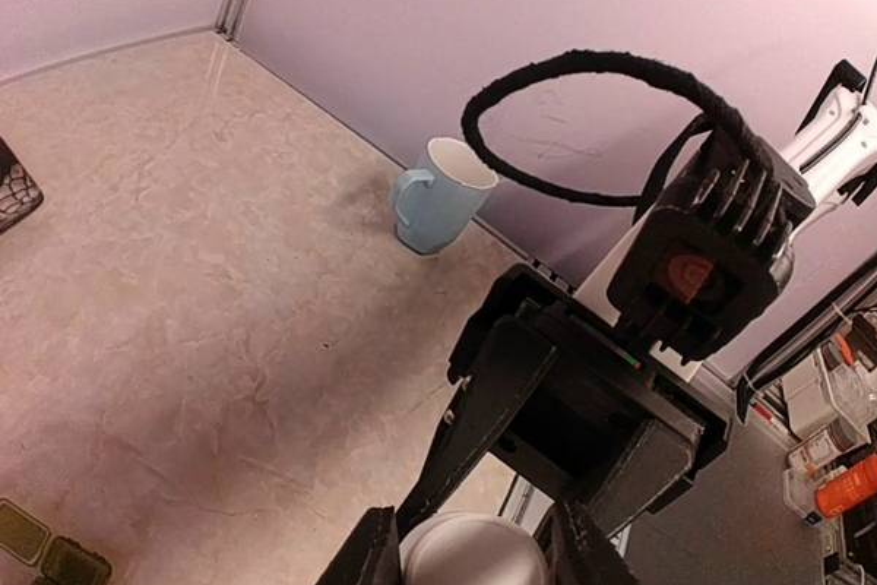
Query: What forward distance along the gripper's axis separates the fingertips from the blue mug seen at column 439, row 193?
Result: 42.4 cm
Query: Relative to the hand, does the blue mug seen at column 439, row 193 fall on the left or right?
Result: left
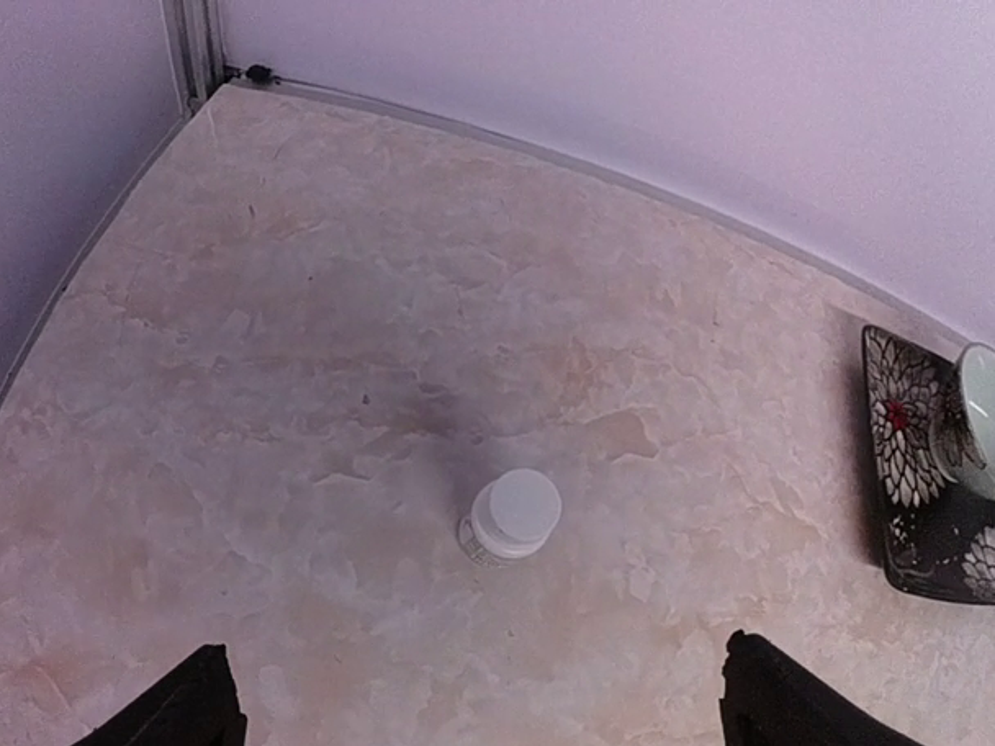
Query: What forward distance along the gripper's axis separates the fingertips from the black patterned plate seen at column 918, row 475?
Result: 20.0 cm
Query: Relative to the hand, does the small white-capped bottle seen at column 511, row 512 fall on the left or right?
Result: right
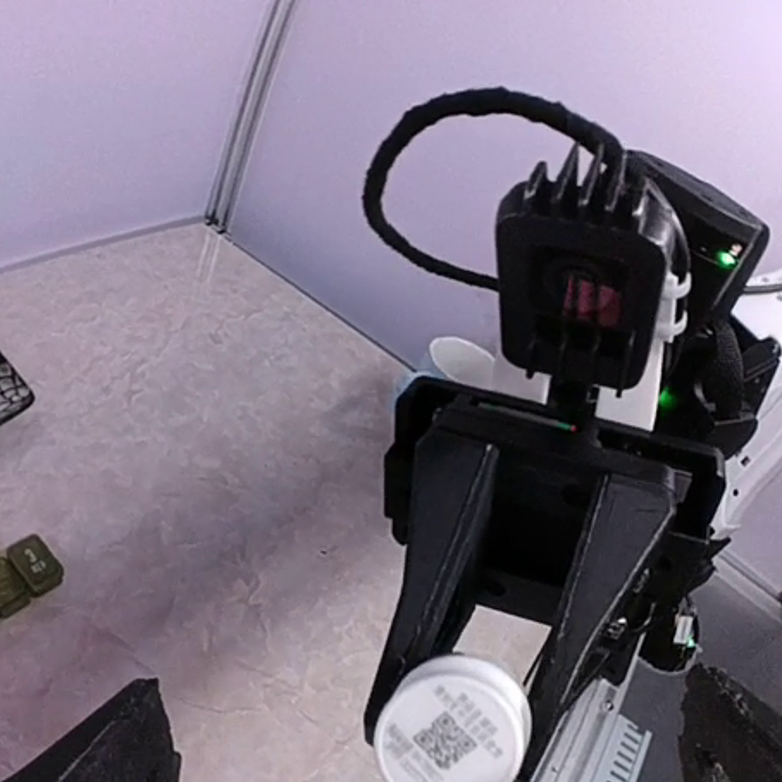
Query: What forward distance along the gripper's axis separates the fingertips from the containers seen at column 0, row 576?
Result: 19.5 cm
Query: Relative to the hand, does the containers seen at column 0, row 576 fall on the left or right?
Result: left
